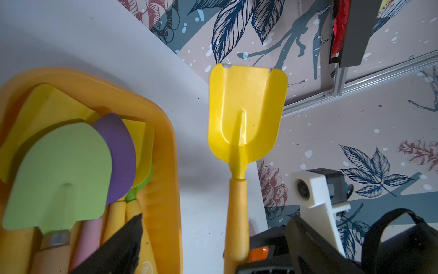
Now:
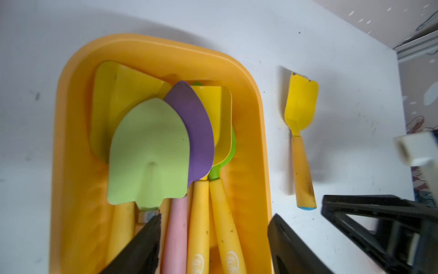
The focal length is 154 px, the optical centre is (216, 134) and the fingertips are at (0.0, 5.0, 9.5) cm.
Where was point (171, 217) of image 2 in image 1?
[82, 239]
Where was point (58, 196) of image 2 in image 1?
out of view
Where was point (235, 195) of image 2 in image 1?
[150, 215]
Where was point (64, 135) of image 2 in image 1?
out of view
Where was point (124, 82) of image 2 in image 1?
[55, 104]
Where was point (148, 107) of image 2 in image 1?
[74, 129]
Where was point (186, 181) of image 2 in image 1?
[104, 201]
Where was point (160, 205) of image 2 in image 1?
[72, 227]
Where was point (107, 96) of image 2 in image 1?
[33, 113]
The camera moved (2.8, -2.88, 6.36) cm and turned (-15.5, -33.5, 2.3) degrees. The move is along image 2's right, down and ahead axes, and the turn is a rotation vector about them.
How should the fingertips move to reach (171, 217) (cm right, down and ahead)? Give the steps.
Same point in image 1: (82, 239)
Lens distortion: small
With the camera's turn undone = (82, 239) rotated by (15.5, 33.5, -2.3) degrees = (204, 172)
Parallax in y = 172 - 217 = -45 px
Pixels from centre = 172 - 134 = 38 px
Depth = (focal length × move down - pixels from centre × move ahead) / parallax = (154 × (-2.88) - 38 × 6.36) / (-45) = (-443.52 - 241.68) / (-45) = -685.2 / (-45) = 15.2 cm
Right of the camera ≈ -4.4 cm
Down from the camera ≈ 7.7 cm
From the fingertips = (right, down, depth) - fingertips = (-4.4, 7.7, 15.2) - (0.0, 5.0, 9.5) = (-4.4, 2.7, 5.7) cm
Between the fingers? no
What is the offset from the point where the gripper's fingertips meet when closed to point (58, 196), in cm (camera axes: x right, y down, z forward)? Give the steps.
Same point in image 1: out of view, so can't triangulate
Depth ≈ 9.0 cm
Right of the camera = (x - centre x) × depth / focal length = (58 - 216) × 9.0 / 154 = -9.2 cm
Down from the camera = (y - centre y) × depth / focal length = (196 - 134) × 9.0 / 154 = 3.6 cm
From the fingertips = (right, down, depth) - fingertips = (-9.2, 3.6, 9.0) - (0.0, 5.0, 9.5) = (-9.2, -1.4, -0.5) cm
Between the fingers? no
